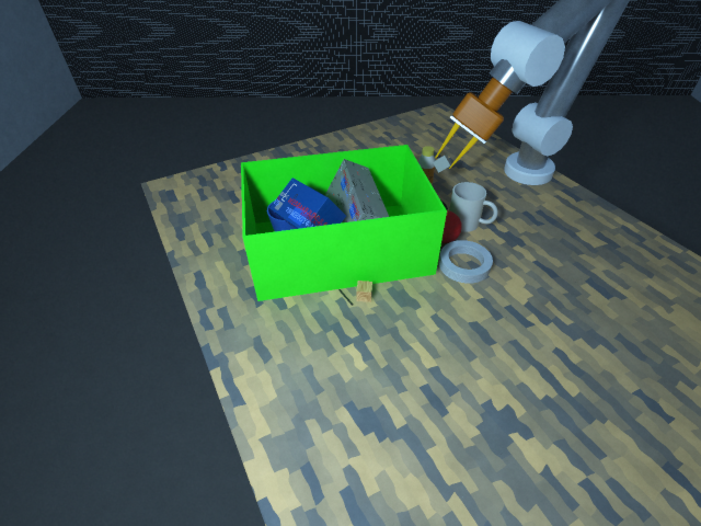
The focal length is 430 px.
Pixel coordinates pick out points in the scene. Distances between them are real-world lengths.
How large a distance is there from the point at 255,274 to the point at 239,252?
18.1 cm

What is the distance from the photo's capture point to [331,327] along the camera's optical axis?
83.8 centimetres

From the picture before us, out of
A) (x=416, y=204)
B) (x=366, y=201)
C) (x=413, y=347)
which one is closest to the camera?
(x=413, y=347)

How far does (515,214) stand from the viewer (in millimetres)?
1088

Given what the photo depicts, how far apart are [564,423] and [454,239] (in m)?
0.437

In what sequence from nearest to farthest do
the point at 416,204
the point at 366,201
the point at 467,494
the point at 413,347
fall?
the point at 467,494
the point at 413,347
the point at 366,201
the point at 416,204

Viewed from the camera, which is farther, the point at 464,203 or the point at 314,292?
the point at 464,203

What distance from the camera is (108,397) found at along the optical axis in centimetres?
160.6

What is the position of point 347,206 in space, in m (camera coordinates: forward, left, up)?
(0.893, 0.006, 0.116)

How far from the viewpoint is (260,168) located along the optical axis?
3.175 feet

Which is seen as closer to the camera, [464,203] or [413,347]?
[413,347]

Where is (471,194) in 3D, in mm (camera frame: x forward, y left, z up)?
(1048, -292, 165)

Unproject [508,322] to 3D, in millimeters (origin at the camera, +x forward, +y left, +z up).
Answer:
(841, -306, -116)

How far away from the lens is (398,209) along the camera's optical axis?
3.613 ft

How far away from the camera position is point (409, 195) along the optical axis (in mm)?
1033

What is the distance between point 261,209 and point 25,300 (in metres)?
1.574

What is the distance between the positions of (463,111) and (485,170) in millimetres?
303

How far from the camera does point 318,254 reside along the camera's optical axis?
83.3 cm

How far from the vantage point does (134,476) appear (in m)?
1.403

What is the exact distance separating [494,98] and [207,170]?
0.793 m

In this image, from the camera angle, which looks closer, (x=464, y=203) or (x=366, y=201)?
(x=366, y=201)

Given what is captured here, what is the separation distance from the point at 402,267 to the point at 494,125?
0.384m

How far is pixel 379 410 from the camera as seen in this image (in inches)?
28.08
